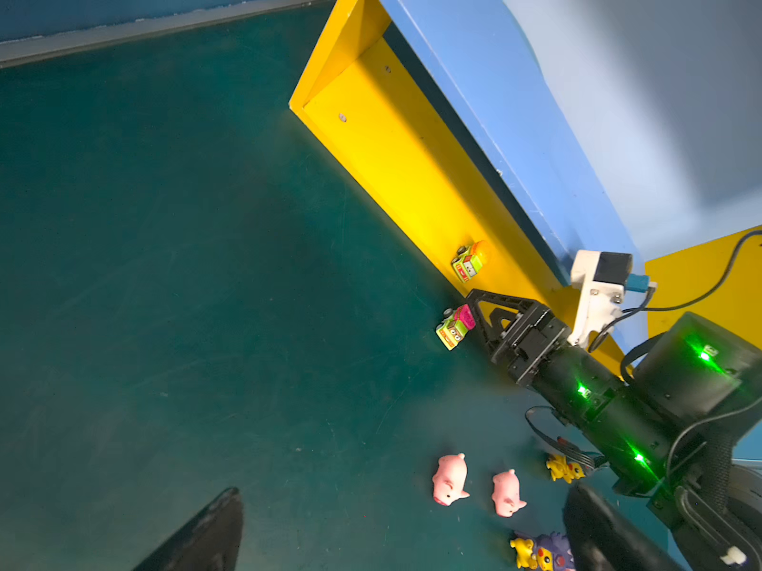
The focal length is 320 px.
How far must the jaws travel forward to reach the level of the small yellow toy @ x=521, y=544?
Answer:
16.0 cm
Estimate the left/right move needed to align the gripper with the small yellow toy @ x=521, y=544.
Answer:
right: 13.8 cm
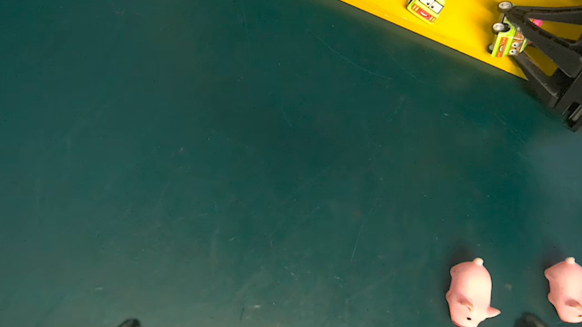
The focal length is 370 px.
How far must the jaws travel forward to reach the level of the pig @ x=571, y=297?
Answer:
14.5 cm
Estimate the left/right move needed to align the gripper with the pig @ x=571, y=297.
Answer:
right: 20.2 cm
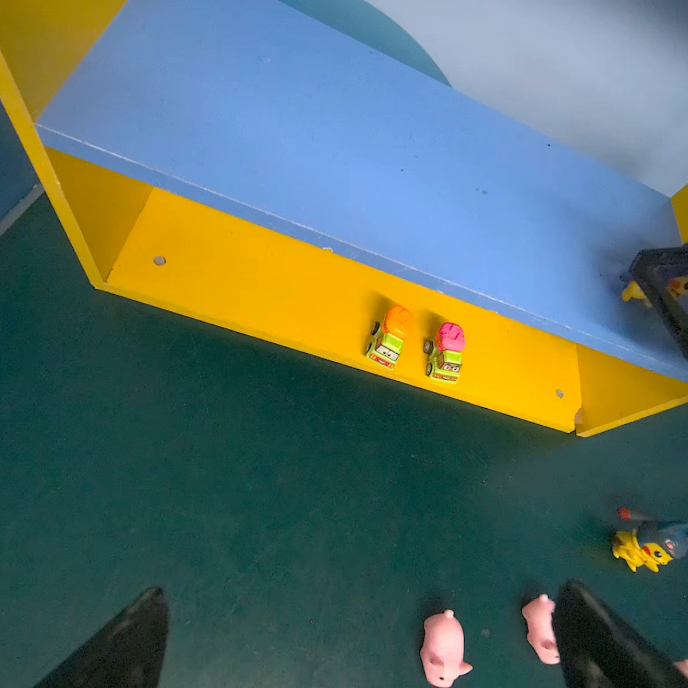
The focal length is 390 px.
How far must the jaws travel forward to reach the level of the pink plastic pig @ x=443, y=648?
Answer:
10.7 cm
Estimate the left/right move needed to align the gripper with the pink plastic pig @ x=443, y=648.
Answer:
right: 6.1 cm
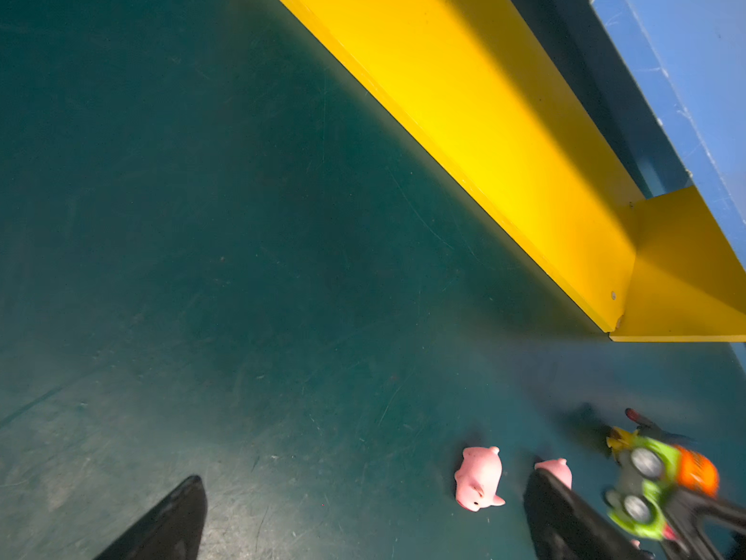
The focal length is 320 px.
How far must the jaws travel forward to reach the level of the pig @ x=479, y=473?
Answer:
10.0 cm
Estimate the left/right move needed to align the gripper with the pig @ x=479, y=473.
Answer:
right: 8.9 cm
